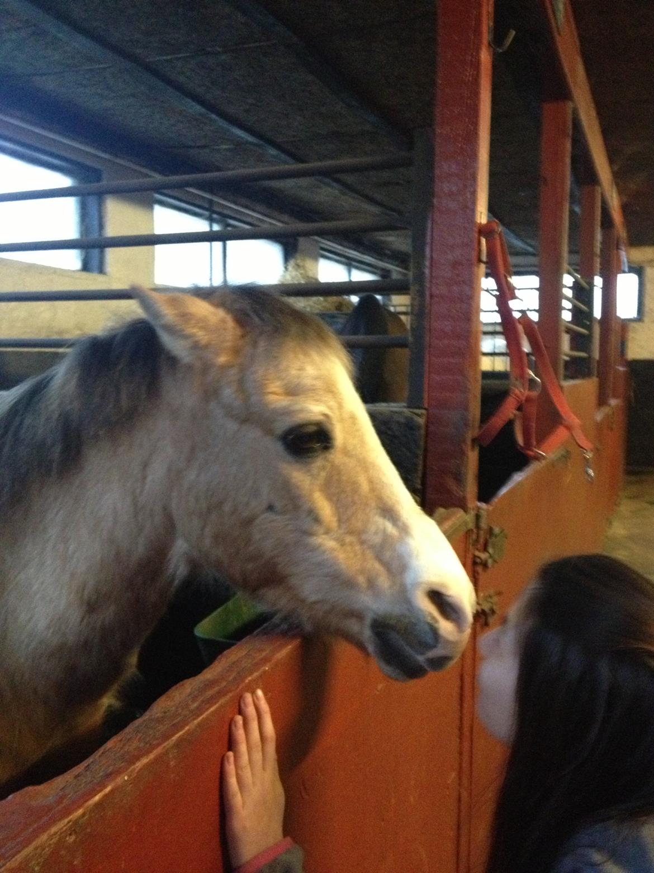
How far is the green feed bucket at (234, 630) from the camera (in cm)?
157.4
